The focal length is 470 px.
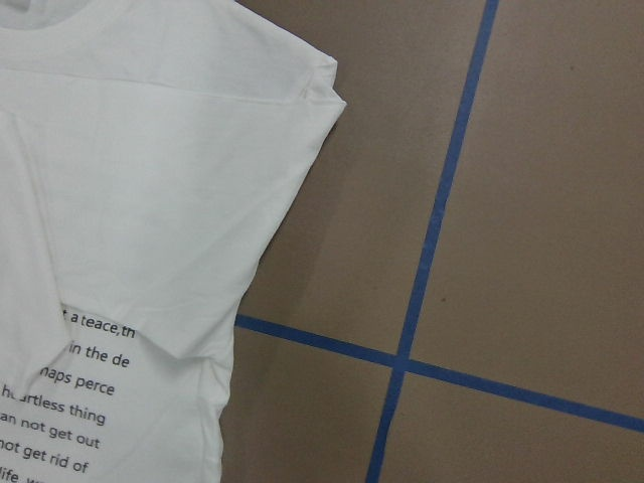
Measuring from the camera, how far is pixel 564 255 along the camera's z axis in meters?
0.365

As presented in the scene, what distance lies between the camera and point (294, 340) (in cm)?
36.6

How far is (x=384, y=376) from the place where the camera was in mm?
363

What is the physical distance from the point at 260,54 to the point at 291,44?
0.027 meters

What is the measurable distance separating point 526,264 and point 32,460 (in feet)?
1.364

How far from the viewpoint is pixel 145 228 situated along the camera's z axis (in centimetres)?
37.3

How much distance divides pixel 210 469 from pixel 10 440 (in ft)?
0.525

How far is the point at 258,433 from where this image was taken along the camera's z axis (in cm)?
36.1

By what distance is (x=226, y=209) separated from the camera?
1.224ft

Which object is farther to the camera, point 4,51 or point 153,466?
point 4,51

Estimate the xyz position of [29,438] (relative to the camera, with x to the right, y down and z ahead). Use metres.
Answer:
(-0.229, 0.155, 0.362)

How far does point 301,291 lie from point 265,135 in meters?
0.129

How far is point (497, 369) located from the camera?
0.361 m

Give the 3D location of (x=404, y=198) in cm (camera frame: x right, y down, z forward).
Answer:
(6.4, -3.3, 37.1)

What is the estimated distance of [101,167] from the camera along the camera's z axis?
377 millimetres

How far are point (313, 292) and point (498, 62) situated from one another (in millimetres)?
238

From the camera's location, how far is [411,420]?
36.0 centimetres

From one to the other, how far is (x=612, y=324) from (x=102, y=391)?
0.401 m

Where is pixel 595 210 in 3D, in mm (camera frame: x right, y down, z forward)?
(215, -23, 367)
